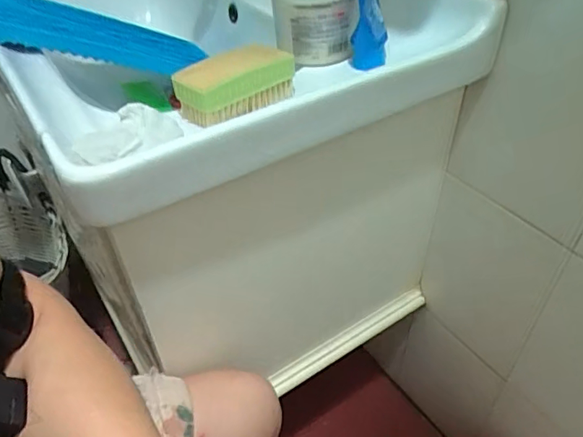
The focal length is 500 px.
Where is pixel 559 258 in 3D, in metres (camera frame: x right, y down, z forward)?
(0.324, 0.048, 0.598)

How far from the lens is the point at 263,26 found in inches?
29.02

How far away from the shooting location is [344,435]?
1.001 meters

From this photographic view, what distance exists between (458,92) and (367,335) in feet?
1.337

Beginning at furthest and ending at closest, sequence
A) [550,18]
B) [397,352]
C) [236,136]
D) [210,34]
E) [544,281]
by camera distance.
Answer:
1. [397,352]
2. [210,34]
3. [544,281]
4. [550,18]
5. [236,136]

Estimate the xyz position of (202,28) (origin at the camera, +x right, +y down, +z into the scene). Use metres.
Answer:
(-0.156, -0.335, 0.872)

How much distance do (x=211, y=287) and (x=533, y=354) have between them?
0.485 meters

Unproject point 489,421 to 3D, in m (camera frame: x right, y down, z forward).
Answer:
(0.339, 0.346, 0.846)

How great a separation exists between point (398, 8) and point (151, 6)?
50.9 centimetres

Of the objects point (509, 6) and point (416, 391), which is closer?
point (509, 6)

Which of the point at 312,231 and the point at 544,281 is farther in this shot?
the point at 544,281

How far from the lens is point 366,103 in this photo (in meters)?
0.468

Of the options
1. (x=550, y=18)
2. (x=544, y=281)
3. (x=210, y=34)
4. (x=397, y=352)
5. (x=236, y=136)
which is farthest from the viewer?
(x=397, y=352)

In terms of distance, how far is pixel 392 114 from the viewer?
50.8 centimetres

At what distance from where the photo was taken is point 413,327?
3.085ft

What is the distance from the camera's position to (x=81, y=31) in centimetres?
68.5

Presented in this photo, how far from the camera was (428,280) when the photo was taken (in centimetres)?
83.9

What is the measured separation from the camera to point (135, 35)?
30.26 inches

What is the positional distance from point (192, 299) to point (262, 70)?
9.44 inches

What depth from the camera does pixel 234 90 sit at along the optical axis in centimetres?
46.7

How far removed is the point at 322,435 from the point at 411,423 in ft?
0.593

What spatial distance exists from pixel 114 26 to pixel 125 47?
0.070 m

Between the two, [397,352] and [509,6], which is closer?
[509,6]
